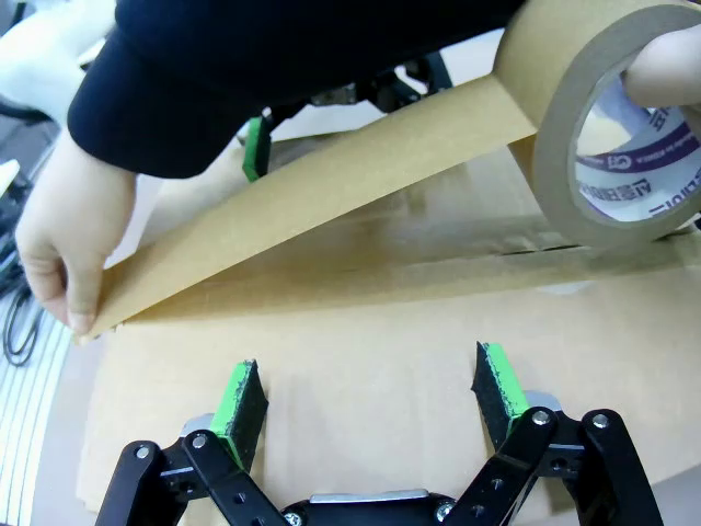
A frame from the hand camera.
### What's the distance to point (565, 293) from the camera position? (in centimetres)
Around 28.0 centimetres

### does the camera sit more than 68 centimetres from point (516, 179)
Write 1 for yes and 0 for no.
0

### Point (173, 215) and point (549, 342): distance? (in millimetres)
Around 375 millimetres

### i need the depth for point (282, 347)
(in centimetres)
Around 28.5 centimetres

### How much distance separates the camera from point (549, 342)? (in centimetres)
Around 25.8 centimetres

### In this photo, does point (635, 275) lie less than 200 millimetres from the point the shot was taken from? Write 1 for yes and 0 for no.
0

